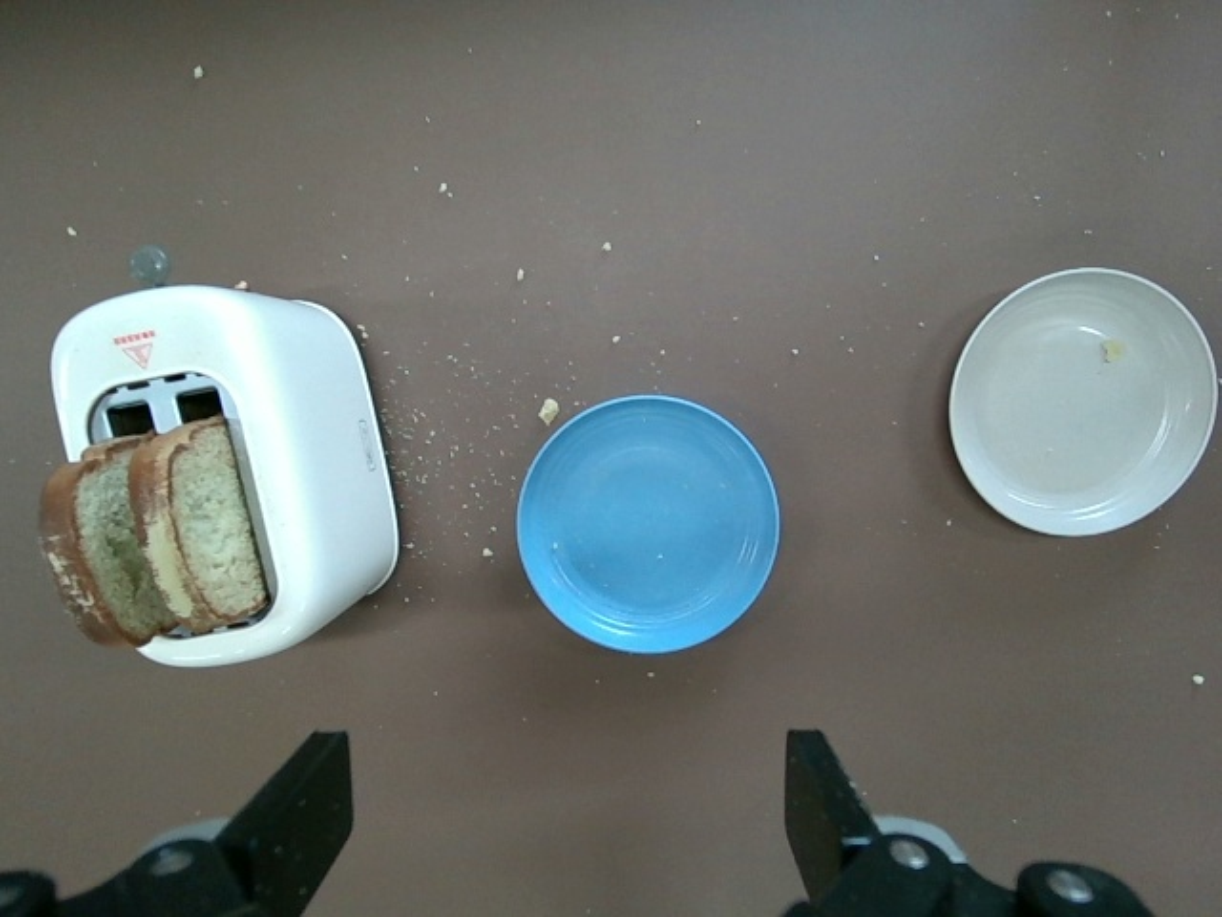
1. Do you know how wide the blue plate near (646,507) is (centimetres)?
19.8
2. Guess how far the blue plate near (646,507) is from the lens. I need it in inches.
22.7
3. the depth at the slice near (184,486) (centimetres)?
36.9
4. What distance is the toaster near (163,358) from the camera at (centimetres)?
41.2
